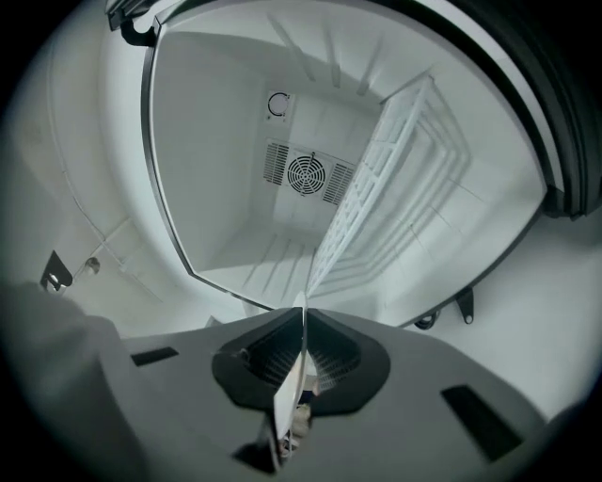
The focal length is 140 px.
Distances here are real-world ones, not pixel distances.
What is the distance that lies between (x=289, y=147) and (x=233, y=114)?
0.120 m

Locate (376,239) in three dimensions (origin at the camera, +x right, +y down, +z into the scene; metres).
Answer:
(0.186, -0.001, 0.350)

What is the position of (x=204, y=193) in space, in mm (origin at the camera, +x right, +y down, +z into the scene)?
(-166, -76, 200)

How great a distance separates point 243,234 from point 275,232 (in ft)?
0.282

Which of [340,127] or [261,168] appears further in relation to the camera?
[261,168]

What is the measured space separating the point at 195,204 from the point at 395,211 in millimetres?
395

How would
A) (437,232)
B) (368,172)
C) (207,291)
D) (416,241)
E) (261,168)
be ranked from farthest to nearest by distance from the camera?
(207,291)
(261,168)
(416,241)
(437,232)
(368,172)

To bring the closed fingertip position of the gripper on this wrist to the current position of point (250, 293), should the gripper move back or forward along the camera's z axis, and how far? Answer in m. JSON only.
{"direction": "forward", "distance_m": 0.150}

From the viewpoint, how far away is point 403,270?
0.248 meters

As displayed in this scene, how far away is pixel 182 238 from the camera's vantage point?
188 millimetres

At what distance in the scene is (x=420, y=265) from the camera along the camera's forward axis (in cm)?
21.1

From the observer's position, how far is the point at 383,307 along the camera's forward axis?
10.41 inches

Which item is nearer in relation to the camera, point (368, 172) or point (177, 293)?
point (368, 172)

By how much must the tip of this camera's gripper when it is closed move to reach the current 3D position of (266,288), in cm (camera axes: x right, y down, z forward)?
(-7.1, 4.5, 16.6)

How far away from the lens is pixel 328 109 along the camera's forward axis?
19.8 cm

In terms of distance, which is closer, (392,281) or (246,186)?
(392,281)

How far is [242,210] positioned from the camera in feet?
1.134

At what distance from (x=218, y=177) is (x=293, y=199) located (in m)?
0.169

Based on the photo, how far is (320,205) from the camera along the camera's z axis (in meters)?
0.325

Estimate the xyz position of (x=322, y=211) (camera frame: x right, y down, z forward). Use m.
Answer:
(0.040, -0.068, 0.334)

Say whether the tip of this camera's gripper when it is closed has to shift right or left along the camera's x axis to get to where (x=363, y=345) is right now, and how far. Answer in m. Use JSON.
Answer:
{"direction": "right", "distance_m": 0.033}

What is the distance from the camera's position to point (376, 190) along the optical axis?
0.120 meters

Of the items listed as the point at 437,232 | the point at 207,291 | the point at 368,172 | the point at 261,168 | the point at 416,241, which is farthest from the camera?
the point at 207,291

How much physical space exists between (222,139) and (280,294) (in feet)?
0.970

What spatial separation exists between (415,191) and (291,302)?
1.132 ft

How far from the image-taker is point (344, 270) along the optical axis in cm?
36.1

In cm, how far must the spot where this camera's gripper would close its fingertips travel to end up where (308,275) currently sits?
21.9
